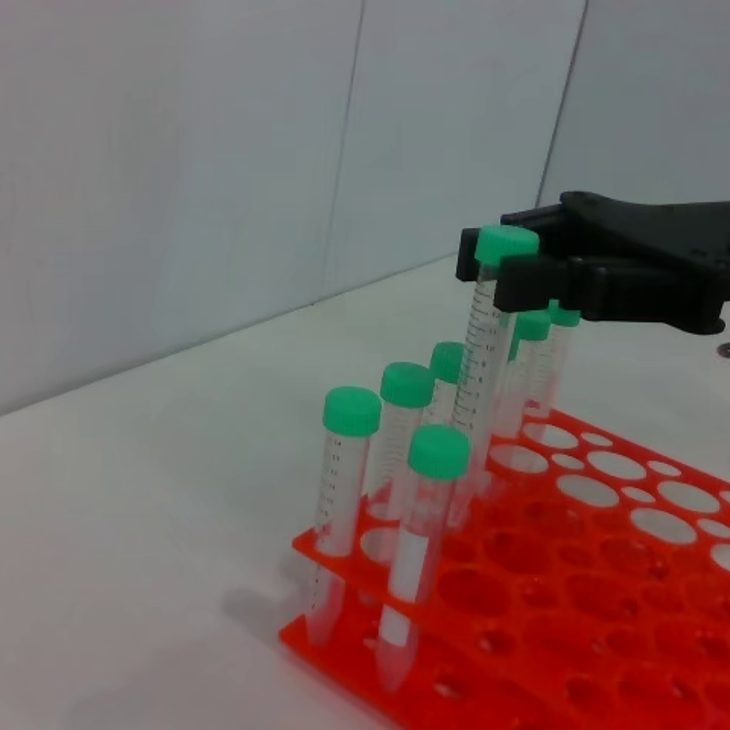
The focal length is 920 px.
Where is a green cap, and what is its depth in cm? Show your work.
Position in the image: (353, 409)
Edge pixels: (324, 412), (380, 412)
Span in the image = 380 - 324 = 56 px
True span ≈ 2.0 cm
Depth = focal length · true span / span in the image = 920 · 2.0 / 56 = 32.9 cm
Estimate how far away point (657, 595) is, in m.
0.373
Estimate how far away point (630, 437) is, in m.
0.606
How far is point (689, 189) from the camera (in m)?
0.937
